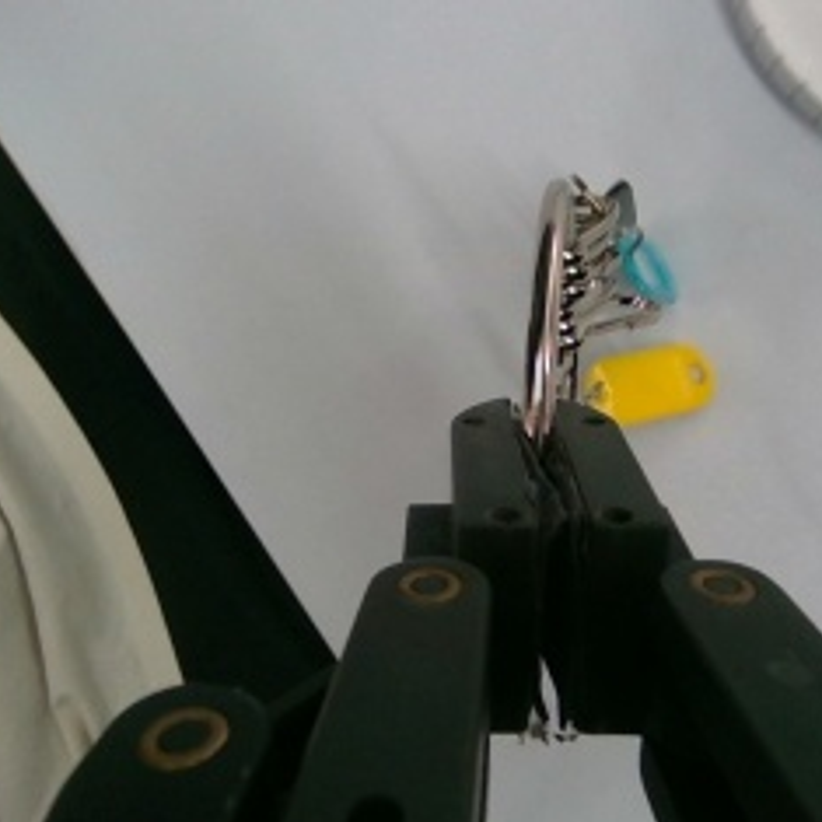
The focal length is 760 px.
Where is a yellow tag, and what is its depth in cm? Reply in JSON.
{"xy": [652, 383], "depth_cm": 24.3}
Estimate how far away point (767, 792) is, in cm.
5.1
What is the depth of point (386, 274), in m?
0.262
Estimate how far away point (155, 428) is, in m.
0.362
